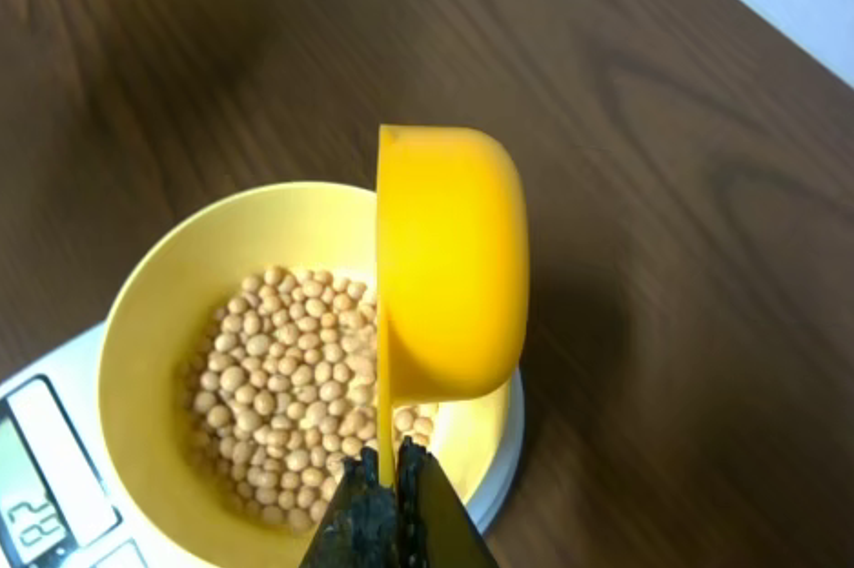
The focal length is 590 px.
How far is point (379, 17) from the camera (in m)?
0.34
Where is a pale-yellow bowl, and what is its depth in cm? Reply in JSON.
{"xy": [294, 224], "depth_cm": 20.4}
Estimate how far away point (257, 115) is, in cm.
30.8
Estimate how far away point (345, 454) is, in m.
0.20
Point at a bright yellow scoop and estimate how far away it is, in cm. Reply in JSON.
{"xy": [450, 213], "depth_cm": 10.7}
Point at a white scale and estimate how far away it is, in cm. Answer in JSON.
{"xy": [59, 559], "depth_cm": 20.8}
